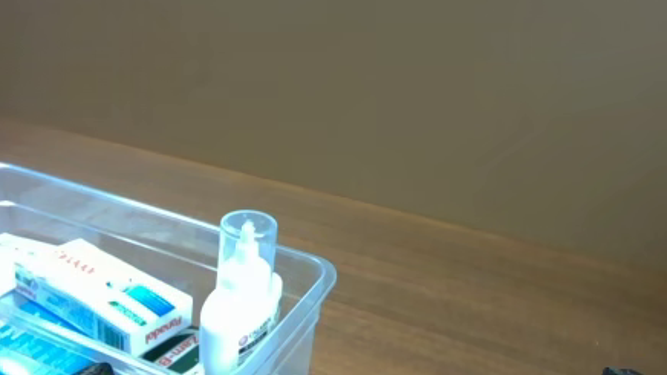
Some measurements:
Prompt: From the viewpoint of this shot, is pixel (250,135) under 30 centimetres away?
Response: no

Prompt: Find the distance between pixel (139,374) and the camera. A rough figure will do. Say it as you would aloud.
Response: twenty-three centimetres

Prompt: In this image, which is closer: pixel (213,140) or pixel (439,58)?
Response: pixel (439,58)

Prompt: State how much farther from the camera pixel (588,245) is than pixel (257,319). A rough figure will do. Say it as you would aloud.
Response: twenty-nine centimetres

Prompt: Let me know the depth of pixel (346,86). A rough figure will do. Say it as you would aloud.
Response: sixty-one centimetres

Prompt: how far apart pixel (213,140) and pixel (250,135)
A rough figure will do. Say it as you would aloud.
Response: six centimetres

